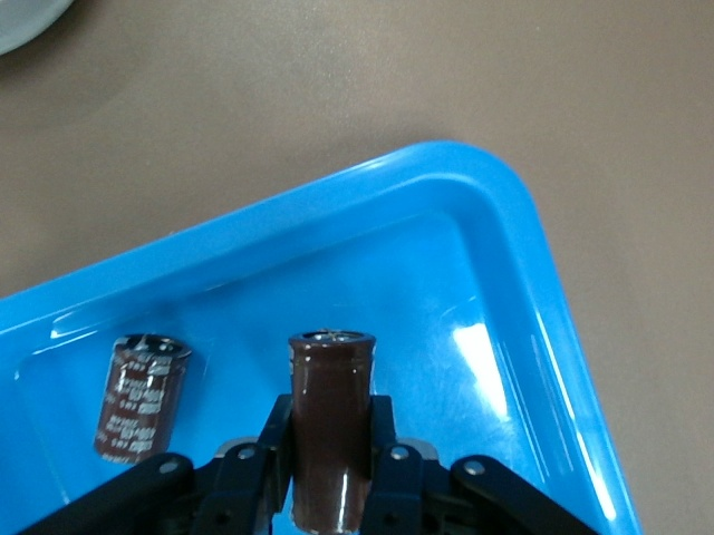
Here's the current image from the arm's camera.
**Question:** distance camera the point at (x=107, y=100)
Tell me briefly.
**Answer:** 18.9 cm.

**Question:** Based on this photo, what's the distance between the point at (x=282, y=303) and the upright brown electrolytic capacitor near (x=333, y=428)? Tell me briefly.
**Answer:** Around 7.2 cm, point to point.

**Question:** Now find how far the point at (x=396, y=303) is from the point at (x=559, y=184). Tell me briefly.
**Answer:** Straight line: 8.6 cm.

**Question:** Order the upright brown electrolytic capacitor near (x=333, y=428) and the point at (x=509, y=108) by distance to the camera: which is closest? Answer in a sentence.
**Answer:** It's the upright brown electrolytic capacitor near (x=333, y=428).

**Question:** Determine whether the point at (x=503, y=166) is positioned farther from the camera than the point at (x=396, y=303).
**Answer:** no

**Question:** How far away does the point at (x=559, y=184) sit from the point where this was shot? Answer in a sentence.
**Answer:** I'd say 18.3 cm.

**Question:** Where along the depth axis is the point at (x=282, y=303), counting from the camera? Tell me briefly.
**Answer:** Roughly 18.9 cm from the viewpoint.

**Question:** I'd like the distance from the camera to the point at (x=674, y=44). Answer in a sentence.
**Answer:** It's roughly 17.6 cm from the lens.

